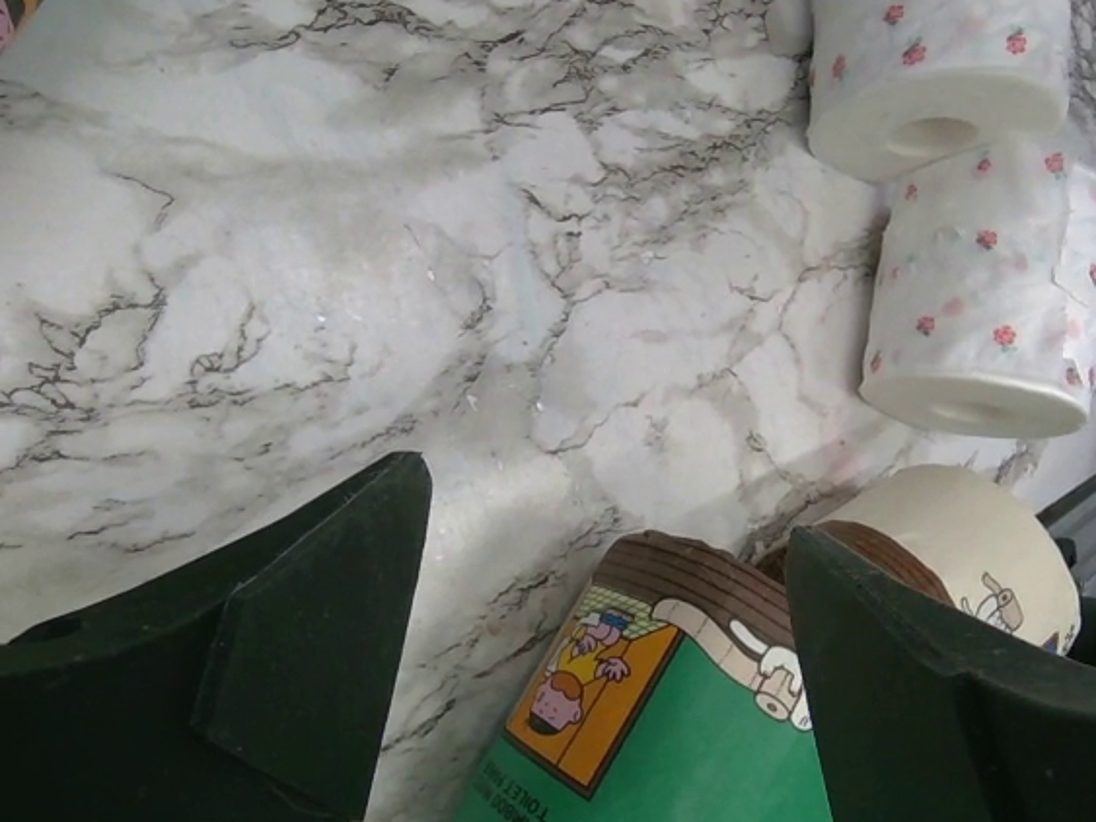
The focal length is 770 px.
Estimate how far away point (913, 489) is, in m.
0.352
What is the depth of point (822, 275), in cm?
39.4
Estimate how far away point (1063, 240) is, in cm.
34.6
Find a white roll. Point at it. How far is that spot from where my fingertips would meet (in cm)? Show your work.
Where the fingertips would meet: pixel (595, 544), depth ~ 14.9 cm
White roll: pixel (937, 63), depth ~ 30.5 cm
Forward = object depth - fingertip depth = 30.5 - 14.9 = 15.6 cm
Right of the fingertips ~ 13.1 cm
Down from the fingertips ~ -17.4 cm
Total distance = sqrt(forward**2 + right**2 + down**2) = sqrt(15.6**2 + 13.1**2 + (-17.4)**2) = 26.8 cm
